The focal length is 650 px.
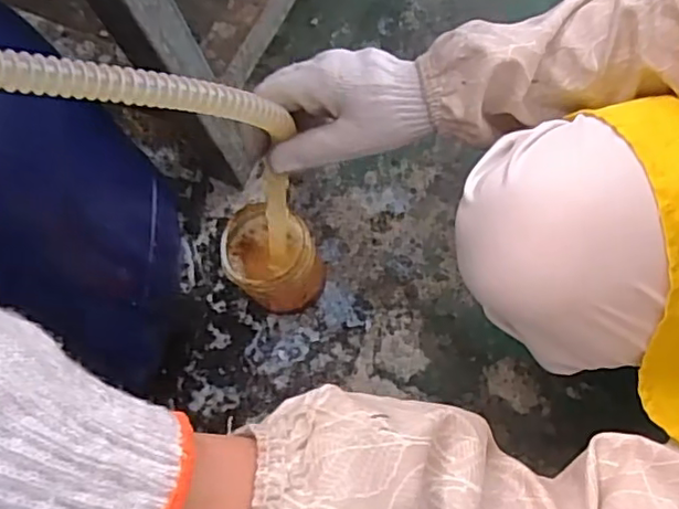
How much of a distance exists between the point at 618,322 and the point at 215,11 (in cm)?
70.8

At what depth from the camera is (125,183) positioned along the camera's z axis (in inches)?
25.50

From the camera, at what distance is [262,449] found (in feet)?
0.714

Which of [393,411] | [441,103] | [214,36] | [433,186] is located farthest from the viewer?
[433,186]

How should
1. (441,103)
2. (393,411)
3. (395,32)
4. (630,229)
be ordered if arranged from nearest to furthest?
(393,411)
(630,229)
(441,103)
(395,32)

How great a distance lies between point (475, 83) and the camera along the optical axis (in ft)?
1.333

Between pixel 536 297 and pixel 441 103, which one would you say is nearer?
pixel 536 297

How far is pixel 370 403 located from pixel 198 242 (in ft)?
1.812

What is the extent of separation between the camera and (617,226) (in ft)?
1.114

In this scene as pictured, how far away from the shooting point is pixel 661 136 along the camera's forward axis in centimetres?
35.1

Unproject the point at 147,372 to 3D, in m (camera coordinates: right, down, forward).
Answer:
(-0.182, 0.118, 0.689)

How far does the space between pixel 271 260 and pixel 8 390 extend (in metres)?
0.504

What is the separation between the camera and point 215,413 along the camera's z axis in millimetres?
685

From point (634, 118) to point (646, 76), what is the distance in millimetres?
49

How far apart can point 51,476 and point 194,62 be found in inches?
18.70

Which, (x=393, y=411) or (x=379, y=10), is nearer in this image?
(x=393, y=411)

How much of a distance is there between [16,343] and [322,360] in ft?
1.747

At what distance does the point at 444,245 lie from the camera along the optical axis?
2.338 ft

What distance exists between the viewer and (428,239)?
28.34 inches

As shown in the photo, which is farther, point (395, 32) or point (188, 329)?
point (395, 32)

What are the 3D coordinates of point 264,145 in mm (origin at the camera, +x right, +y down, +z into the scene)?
(-46, -73, 461)

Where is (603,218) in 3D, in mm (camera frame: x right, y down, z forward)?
(146, -20, 340)

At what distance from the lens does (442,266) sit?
706mm
